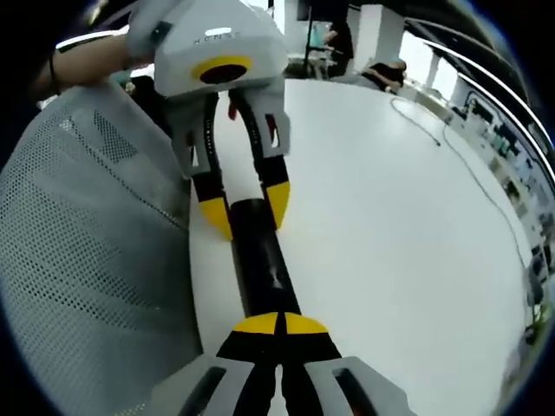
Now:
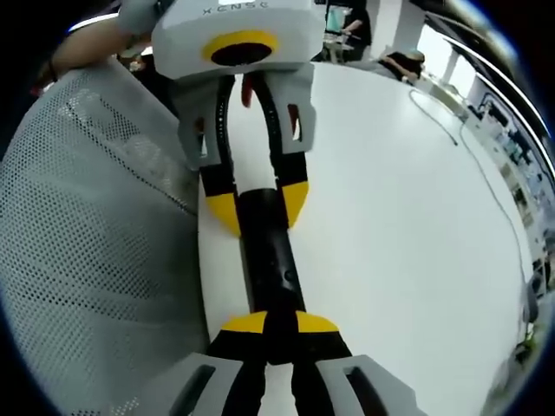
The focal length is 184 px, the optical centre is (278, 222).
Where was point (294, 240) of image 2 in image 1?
[282, 241]
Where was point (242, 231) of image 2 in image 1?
[233, 235]
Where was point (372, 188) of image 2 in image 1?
[356, 190]
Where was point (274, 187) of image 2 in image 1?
[260, 195]
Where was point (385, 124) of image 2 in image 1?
[367, 131]
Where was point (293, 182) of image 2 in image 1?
[276, 183]
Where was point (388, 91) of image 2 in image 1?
[370, 101]
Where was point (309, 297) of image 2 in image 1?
[299, 294]
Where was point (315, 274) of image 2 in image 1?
[304, 271]
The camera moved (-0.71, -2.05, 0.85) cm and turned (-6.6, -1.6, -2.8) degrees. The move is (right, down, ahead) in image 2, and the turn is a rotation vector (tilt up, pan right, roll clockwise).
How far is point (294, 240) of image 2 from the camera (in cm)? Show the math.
In image 1: (282, 241)
Lens distortion: small
Without the rotation = (282, 241) rotated by (6.6, 1.6, 2.8) degrees = (287, 220)
Disparity in y = 220 − 240 = -20 px
Pixels from centre = 220 − 222 = -2 px
Depth = (focal length × move down − pixels from centre × move ahead) ÷ disparity = (184 × (-2.05) − (-2) × 0.85) ÷ (-20) = (-377.2 − (-1.7)) ÷ (-20) = -375.5 ÷ (-20) = 18.8 cm
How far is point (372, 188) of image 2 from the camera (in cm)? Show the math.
In image 1: (356, 190)
Lens distortion: too large to triangulate
Depth ≈ 21.4 cm
